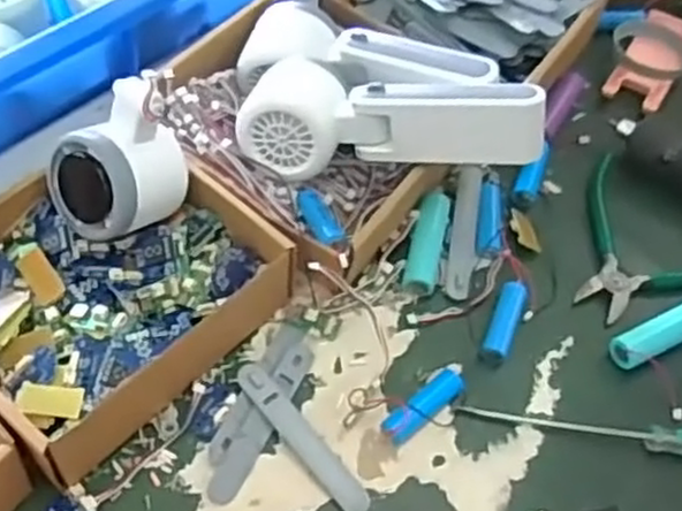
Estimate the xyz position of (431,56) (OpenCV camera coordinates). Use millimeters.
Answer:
(52, -114, 476)

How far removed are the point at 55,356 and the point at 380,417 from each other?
0.557 ft

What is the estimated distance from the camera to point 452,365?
0.453 meters

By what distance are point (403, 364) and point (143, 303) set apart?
5.80 inches

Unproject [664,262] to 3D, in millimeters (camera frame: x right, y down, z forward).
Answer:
(210, 5, 548)

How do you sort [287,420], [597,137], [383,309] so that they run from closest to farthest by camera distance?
[287,420]
[383,309]
[597,137]

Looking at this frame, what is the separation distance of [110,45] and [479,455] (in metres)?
0.342

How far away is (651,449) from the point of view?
0.439 metres

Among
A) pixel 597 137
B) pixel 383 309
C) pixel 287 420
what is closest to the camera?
pixel 287 420

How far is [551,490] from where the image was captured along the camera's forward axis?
0.423 meters

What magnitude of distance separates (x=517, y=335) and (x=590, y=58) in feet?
0.838

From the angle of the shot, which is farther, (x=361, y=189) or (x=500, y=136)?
(x=361, y=189)

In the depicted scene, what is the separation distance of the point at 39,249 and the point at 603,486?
318 millimetres

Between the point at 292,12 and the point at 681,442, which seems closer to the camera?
the point at 681,442

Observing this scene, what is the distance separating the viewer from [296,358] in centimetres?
44.8

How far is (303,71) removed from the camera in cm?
47.7

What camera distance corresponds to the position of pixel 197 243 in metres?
0.455

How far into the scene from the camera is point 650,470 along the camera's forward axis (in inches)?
17.14

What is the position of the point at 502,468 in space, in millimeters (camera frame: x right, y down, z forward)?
(83, 110, 428)

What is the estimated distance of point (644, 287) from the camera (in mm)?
496

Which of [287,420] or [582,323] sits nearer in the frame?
[287,420]

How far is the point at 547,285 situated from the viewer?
19.66 inches

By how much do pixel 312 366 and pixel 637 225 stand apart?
249 millimetres
